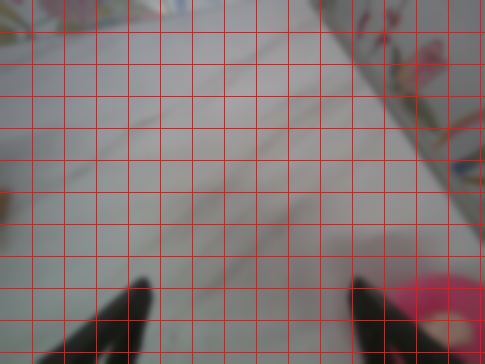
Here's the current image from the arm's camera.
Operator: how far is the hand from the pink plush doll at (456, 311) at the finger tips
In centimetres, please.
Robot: 10.4
